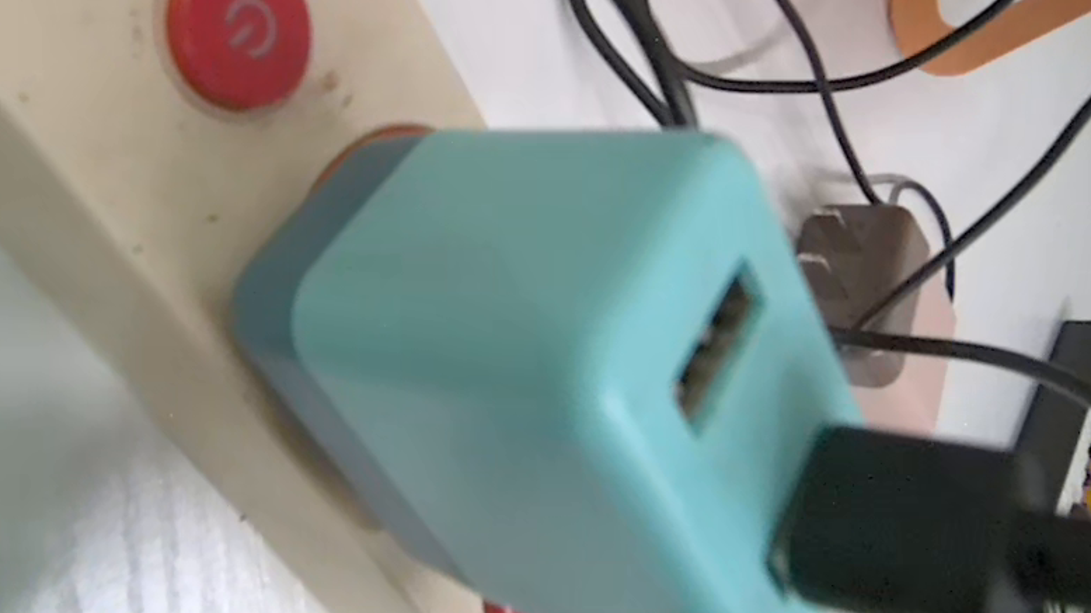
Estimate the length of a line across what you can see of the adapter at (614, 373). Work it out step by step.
True size ≈ 5.0 cm
Opposite edges: (277, 235), (809, 454)
Size in the image = √((809 − 277)² + (454 − 235)²) = 575 px
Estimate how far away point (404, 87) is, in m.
0.107
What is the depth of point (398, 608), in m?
0.111
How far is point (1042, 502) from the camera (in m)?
0.066
